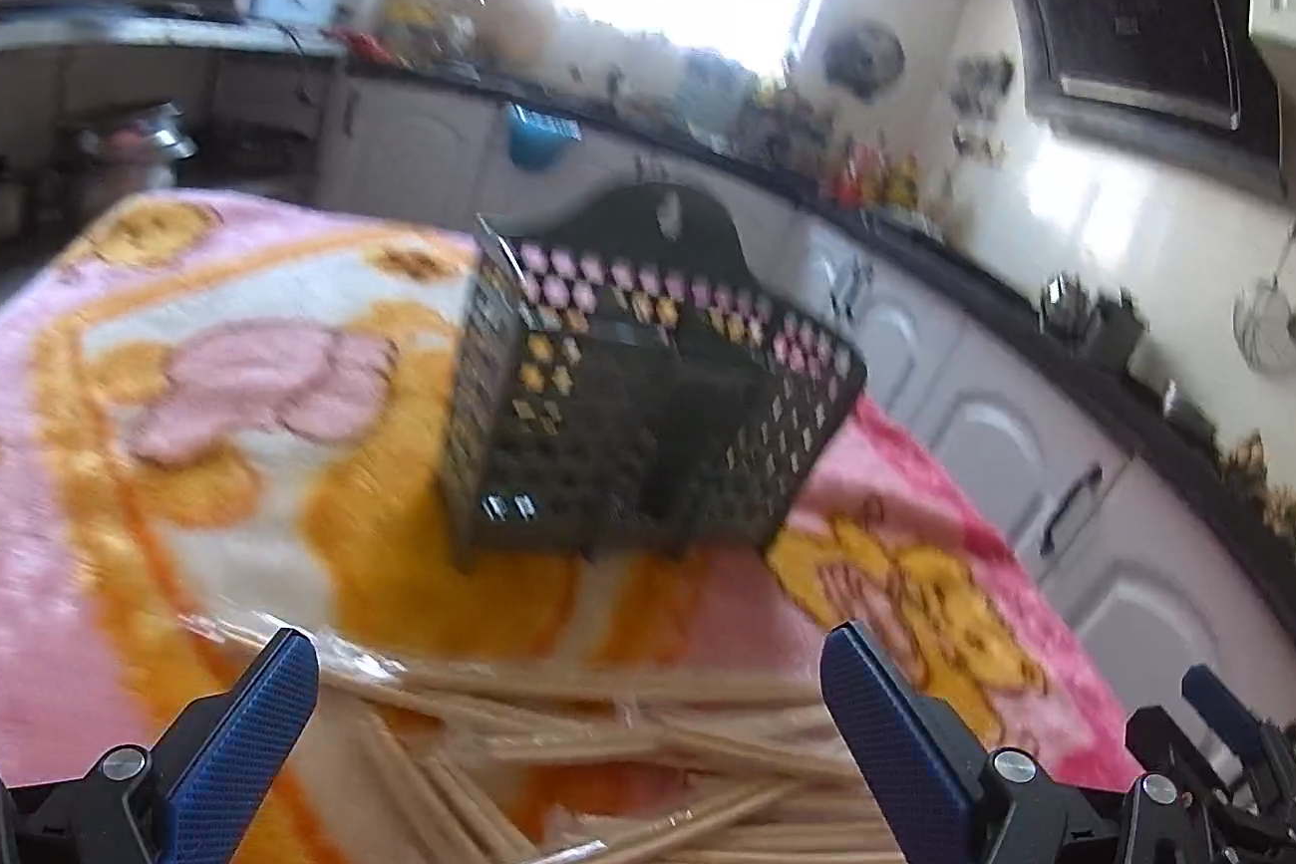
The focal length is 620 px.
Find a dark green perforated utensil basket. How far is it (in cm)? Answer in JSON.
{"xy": [640, 415], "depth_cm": 23.6}
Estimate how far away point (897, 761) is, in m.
0.075
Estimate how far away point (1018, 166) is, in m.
1.246
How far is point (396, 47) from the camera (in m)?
1.601
